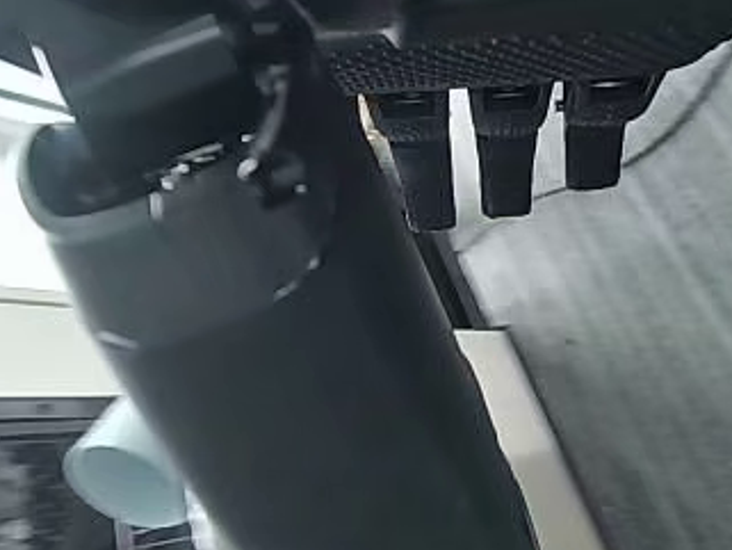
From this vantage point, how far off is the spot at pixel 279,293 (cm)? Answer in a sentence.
From the viewpoint of this photo, the spot at pixel 279,293 is 6.1 centimeters away.
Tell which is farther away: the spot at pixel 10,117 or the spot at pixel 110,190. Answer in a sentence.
Of the pair the spot at pixel 10,117 and the spot at pixel 110,190, the one farther out is the spot at pixel 10,117.
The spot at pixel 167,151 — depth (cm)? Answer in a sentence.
From the lens, the spot at pixel 167,151 is about 6.2 centimeters away.
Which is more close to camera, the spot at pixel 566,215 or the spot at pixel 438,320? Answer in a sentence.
When the spot at pixel 566,215 and the spot at pixel 438,320 are compared by distance to the camera, the closer is the spot at pixel 438,320.
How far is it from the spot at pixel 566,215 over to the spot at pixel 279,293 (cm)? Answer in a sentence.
Between the spot at pixel 566,215 and the spot at pixel 279,293, the distance is 85.0 centimeters.
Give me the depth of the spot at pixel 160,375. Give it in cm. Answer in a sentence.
The spot at pixel 160,375 has a depth from the camera of 6.4 centimeters.
